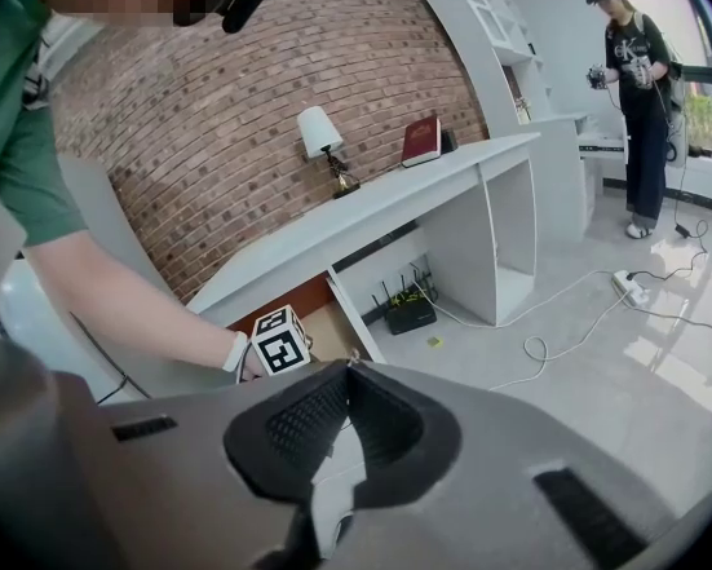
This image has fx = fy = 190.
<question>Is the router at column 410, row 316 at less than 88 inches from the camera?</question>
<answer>yes</answer>
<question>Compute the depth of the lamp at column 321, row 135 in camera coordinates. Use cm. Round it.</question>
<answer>about 61 centimetres</answer>
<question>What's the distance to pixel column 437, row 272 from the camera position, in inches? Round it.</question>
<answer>about 42 inches</answer>
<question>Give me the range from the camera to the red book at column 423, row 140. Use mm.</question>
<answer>about 625 millimetres</answer>
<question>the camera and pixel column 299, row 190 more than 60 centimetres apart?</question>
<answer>yes</answer>
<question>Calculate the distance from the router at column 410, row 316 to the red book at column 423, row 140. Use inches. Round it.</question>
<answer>about 33 inches</answer>
